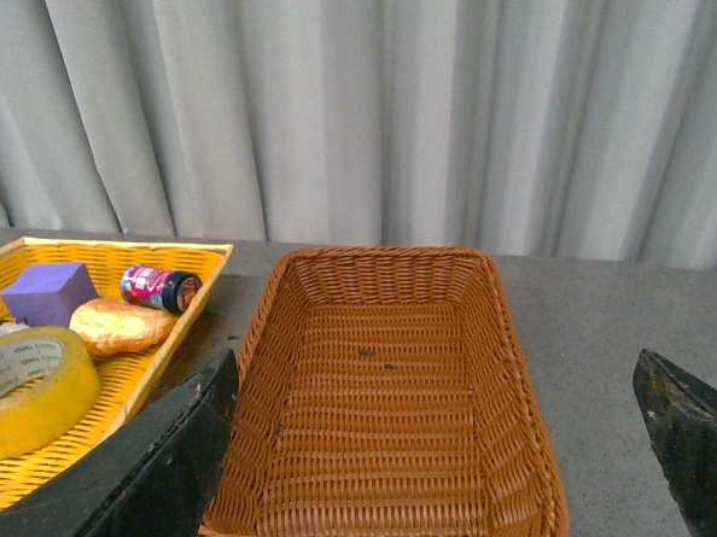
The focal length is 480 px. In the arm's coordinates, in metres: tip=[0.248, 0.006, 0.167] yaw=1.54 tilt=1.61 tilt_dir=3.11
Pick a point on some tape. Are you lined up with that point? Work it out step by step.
Tape: at (36, 385)
Spot straight below the gripper: below the image
Error right in the image ≈ -0.304 m
Error up in the image ≈ 0.219 m
Image right, in the arm's axes = (cos(yaw), sin(yaw)) = (cos(1.54), sin(1.54)) = (0.031, 1.000)
Image up, in the arm's axes = (-sin(yaw), cos(yaw)) = (-1.000, 0.031)
Move = error right * image right + error up * image up = -0.304 * (0.031, 1.000) + 0.219 * (-1.000, 0.031) = (-0.228, -0.297) m
New position = tip + move = (0.248, 0.006) + (-0.228, -0.297) = (0.020, -0.291) m
Length of the move = sqrt((-0.228)^2 + (-0.297)^2) = 0.374 m
Lined up (within 0.02 m)? 0.374 >= 0.02, so no
